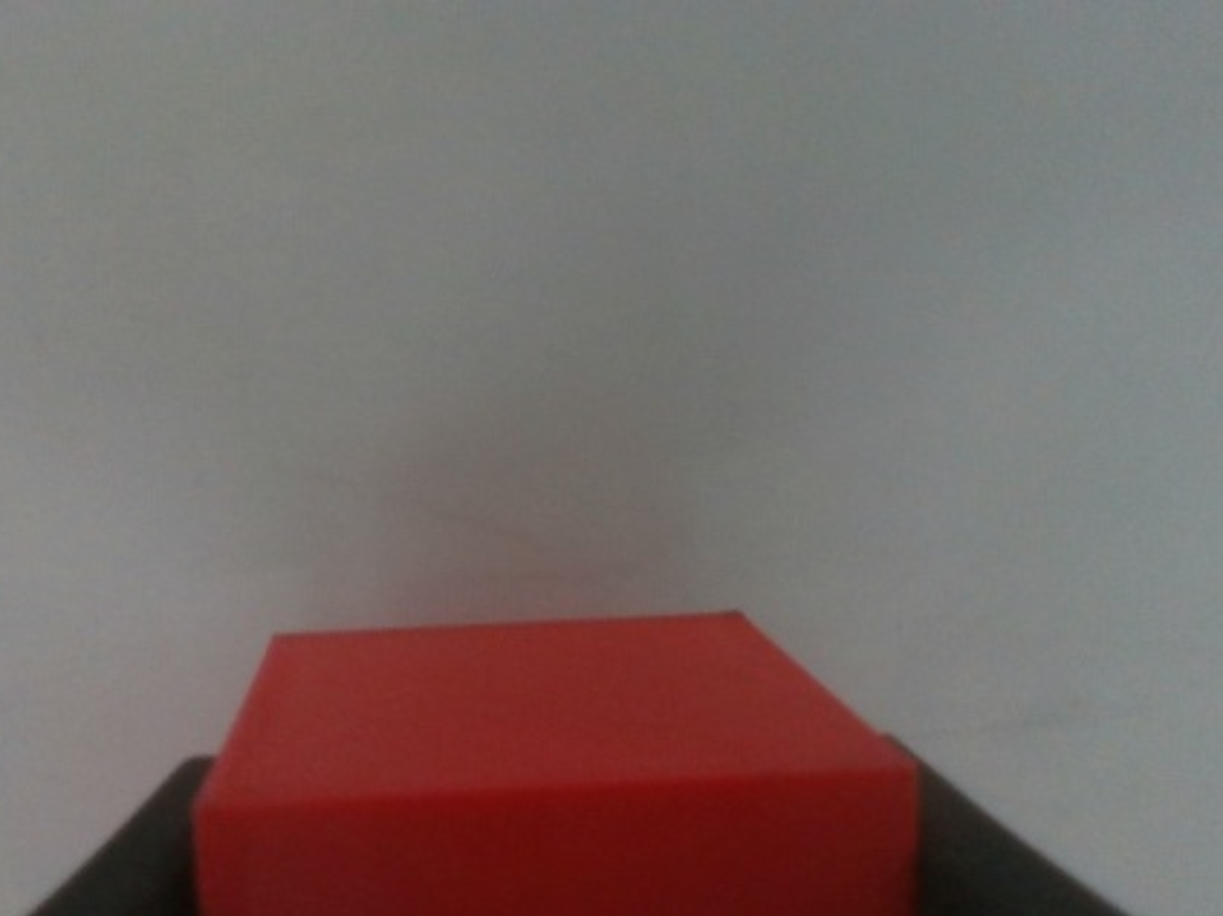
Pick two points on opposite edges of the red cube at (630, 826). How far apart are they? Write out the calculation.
Actual span ≈ 5.3 cm
Edge pixels: (195, 832), (915, 823)
Span in the image = √((915 − 195)² + (832 − 823)²) = 720 px
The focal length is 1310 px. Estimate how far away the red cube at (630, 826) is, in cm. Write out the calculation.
Depth = focal length × actual span ÷ span in the image = 1310 × 5.3 ÷ 720 = 9.6 cm
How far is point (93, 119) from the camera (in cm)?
14.5
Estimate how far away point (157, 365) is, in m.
0.149
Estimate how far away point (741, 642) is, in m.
0.145
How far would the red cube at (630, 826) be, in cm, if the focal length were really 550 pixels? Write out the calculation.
Depth = focal length × actual span ÷ span in the image = 550 × 5.3 ÷ 720 = 4.0 cm
